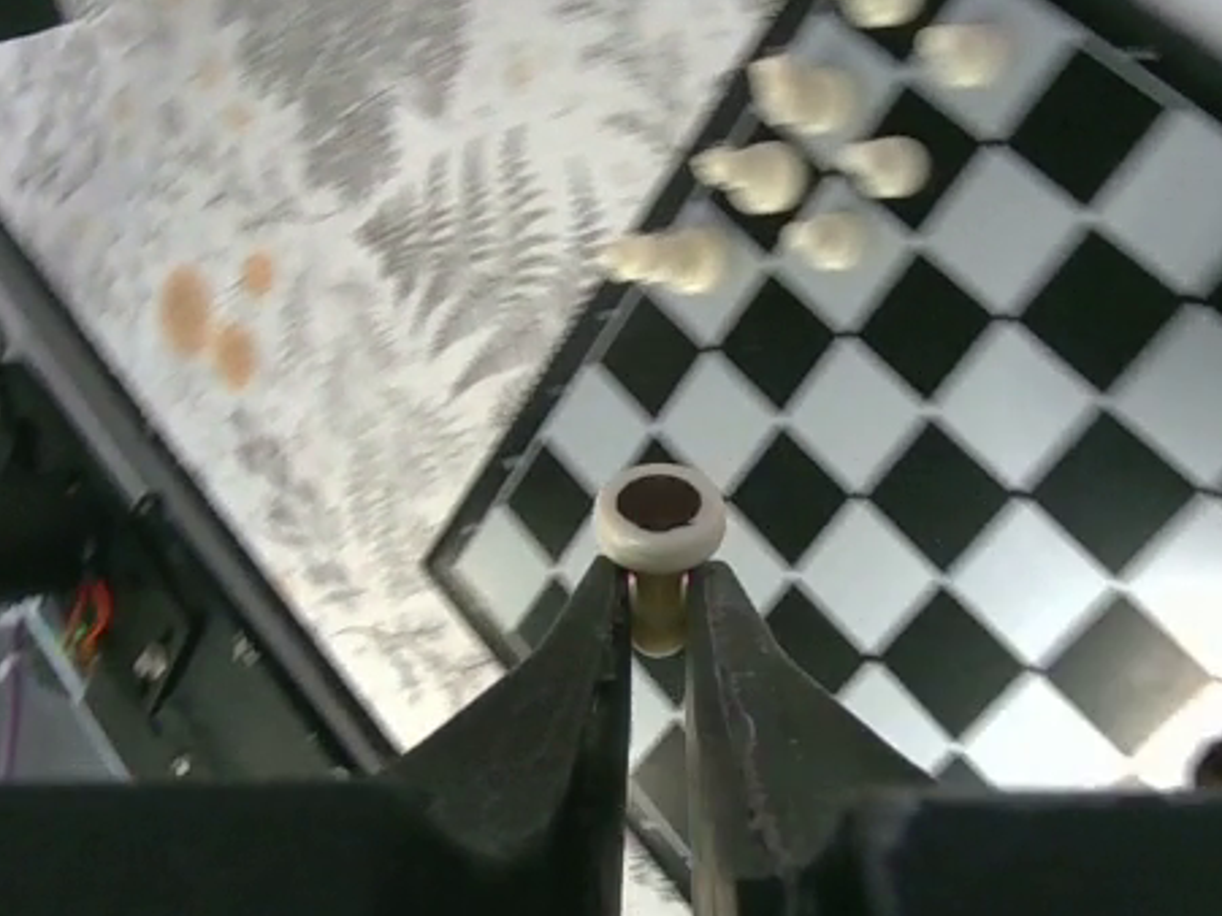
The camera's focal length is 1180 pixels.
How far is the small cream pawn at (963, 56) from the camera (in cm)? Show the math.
Real size ≈ 2.3 cm
Edges: (917, 56), (1006, 56)
Size in pixels = 1006 − 917 = 89 px
Distance = focal length × real size ÷ size in pixels = 1180 × 2.3 ÷ 89 = 30.5 cm
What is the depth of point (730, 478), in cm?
34.8
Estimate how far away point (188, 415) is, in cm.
52.7
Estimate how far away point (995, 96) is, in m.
0.30
